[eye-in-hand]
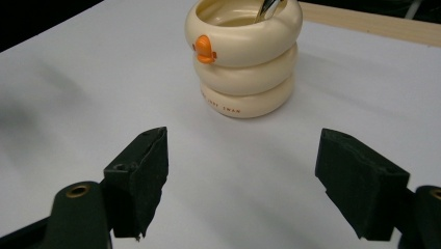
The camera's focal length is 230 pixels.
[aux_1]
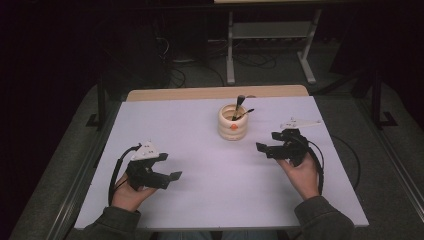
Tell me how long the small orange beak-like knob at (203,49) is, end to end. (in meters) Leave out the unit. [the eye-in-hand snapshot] 0.021
